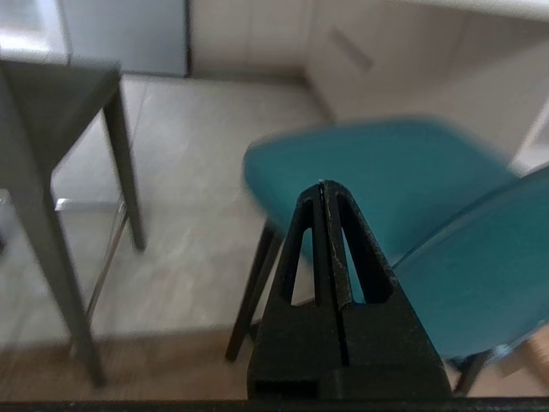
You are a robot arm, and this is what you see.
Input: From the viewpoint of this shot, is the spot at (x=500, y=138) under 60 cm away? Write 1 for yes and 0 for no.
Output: 0
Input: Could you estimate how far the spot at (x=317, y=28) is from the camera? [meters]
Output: Around 2.195 m
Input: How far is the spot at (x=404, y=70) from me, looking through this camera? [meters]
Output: Around 1.267 m
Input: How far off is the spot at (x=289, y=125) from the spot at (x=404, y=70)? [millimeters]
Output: Around 813 mm
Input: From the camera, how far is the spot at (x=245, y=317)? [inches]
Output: Around 31.3 in
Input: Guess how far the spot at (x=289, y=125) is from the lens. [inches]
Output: Around 78.3 in
